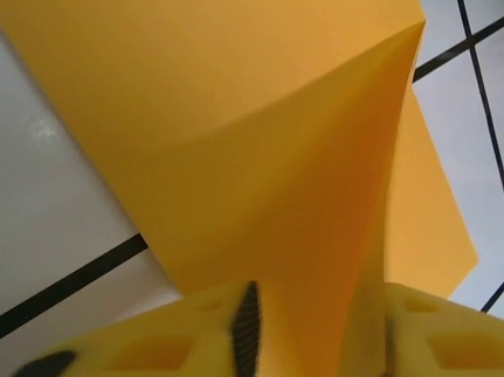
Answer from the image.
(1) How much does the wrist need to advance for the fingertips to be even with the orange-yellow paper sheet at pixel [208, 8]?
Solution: 1.6 inches
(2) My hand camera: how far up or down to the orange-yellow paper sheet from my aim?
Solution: 2.0 inches up
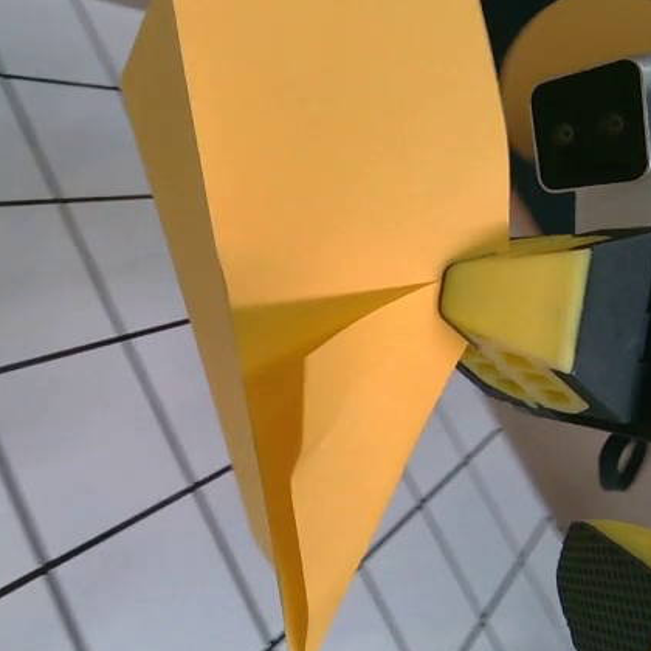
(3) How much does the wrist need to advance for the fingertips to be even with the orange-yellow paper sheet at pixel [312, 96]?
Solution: 3.9 inches
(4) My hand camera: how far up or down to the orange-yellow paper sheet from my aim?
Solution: 2.2 inches up
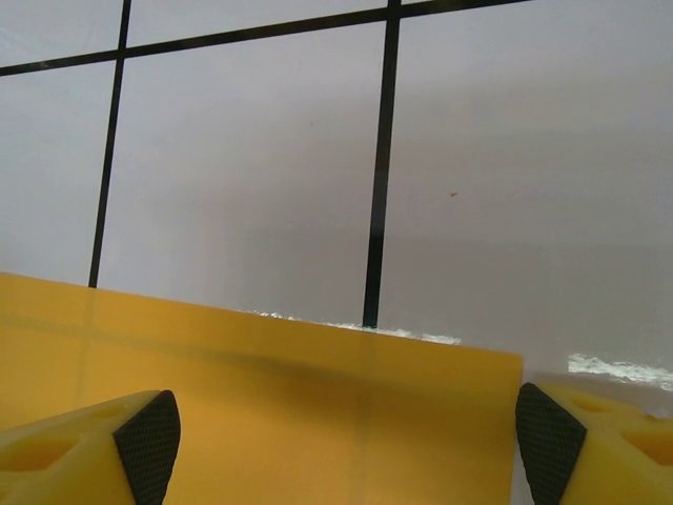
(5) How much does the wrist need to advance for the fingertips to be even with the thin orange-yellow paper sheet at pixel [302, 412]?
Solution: 0.5 inches
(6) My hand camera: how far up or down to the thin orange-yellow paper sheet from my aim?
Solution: 0.6 inches down
